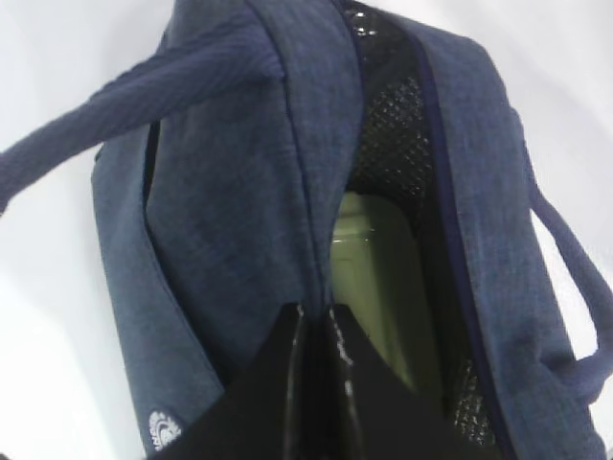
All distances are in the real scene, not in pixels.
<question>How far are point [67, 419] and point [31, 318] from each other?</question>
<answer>Roughly 4.6 cm.</answer>
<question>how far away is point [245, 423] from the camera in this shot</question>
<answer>Roughly 7.4 cm.</answer>
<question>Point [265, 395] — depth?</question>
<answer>Roughly 8.2 cm.</answer>
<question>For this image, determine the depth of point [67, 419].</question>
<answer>Roughly 20.3 cm.</answer>
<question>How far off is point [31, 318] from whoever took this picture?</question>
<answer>Roughly 20.4 cm.</answer>
